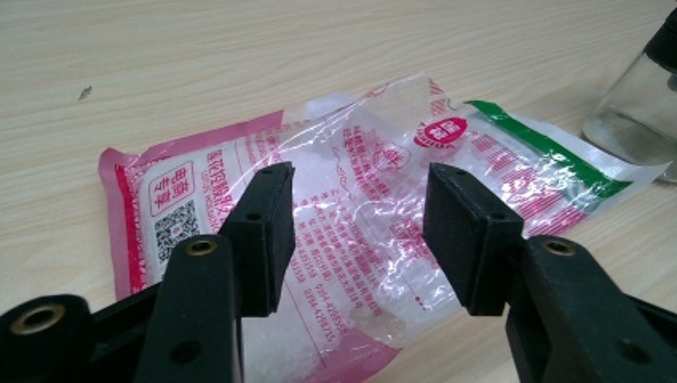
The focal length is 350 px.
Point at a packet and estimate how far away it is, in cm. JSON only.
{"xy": [368, 292], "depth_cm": 13.7}
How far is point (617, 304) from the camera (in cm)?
5.6
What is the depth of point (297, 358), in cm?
12.4
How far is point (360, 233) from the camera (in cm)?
15.0
